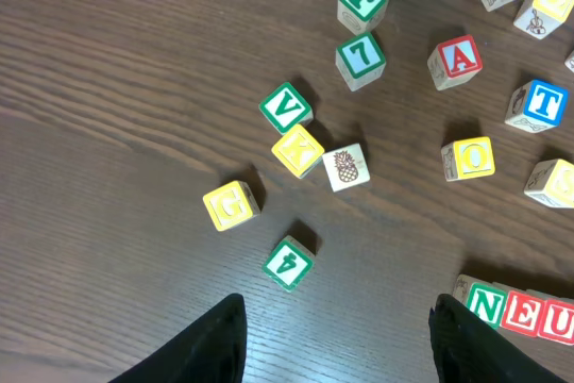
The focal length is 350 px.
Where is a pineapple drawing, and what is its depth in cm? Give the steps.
Pixel: (347, 168)
Edges: (341, 152), (350, 181)
Span in pixels = sqrt((350 - 341)^2 + (181 - 152)^2) = 30 px
Physical span ≈ 2.3 cm
Depth = focal length * physical span / span in pixels = 350 * 2.3 / 30 = 26.8 cm
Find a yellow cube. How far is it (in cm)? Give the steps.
Pixel: (297, 149)
Edges: (284, 135), (314, 166)
Span in pixels = sqrt((314 - 284)^2 + (166 - 135)^2) = 43 px
Physical span ≈ 3.3 cm
Depth = focal length * physical span / span in pixels = 350 * 3.3 / 43 = 26.9 cm
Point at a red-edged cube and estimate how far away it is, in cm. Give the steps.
Pixel: (523, 312)
Edges: (517, 332), (528, 295)
Span in pixels = sqrt((528 - 517)^2 + (332 - 295)^2) = 39 px
Physical span ≈ 3.0 cm
Depth = focal length * physical span / span in pixels = 350 * 3.0 / 39 = 26.9 cm
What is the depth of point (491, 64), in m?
0.299
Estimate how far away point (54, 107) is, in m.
0.292
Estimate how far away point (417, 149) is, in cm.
29.6
